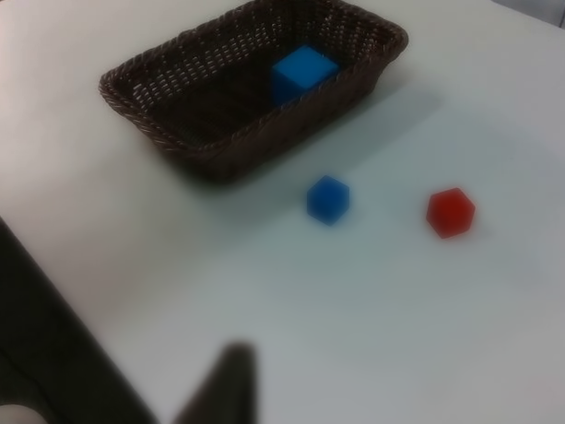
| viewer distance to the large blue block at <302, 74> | 568 mm |
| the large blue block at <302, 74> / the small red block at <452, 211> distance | 204 mm |
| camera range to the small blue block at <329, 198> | 502 mm |
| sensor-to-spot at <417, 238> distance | 502 mm |
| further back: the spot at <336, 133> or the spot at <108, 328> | the spot at <336, 133> |
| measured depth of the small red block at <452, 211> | 484 mm |
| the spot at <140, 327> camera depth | 451 mm |
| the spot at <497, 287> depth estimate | 463 mm |
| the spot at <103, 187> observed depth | 564 mm |
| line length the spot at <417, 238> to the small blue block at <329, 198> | 86 mm |
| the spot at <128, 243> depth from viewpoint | 512 mm |
